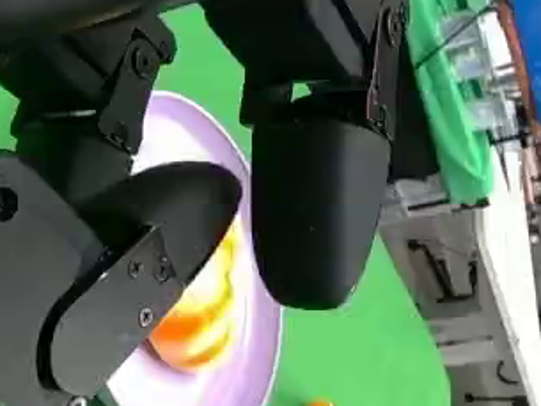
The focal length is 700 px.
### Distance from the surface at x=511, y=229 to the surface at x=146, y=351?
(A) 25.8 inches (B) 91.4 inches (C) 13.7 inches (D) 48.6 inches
D

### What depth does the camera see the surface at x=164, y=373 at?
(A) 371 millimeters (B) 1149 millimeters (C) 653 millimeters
A

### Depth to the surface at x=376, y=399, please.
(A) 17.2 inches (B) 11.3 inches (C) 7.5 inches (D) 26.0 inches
D

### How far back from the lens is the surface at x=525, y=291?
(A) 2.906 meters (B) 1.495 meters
B

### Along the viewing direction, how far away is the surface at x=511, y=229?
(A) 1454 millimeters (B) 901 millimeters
A

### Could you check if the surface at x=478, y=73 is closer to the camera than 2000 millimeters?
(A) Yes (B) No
A

